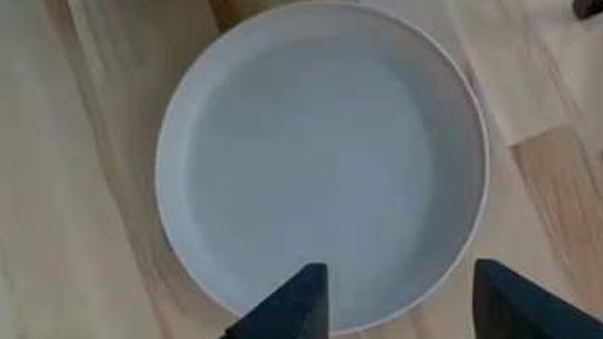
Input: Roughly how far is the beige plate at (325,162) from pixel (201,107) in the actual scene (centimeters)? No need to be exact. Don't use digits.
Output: Eight centimetres.
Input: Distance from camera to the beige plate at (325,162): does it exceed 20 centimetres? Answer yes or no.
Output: Yes.
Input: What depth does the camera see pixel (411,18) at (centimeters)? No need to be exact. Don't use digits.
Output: Thirty-three centimetres.
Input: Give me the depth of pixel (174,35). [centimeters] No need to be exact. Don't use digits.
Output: Thirty-six centimetres.
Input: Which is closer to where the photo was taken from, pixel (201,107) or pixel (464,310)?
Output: Pixel (464,310).
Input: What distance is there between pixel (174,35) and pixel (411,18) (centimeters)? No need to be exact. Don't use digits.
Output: Fifteen centimetres.
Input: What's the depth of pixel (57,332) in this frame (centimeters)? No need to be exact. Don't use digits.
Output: Thirty-five centimetres.
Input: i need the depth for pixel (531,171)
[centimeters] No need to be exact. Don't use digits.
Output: Thirty centimetres.
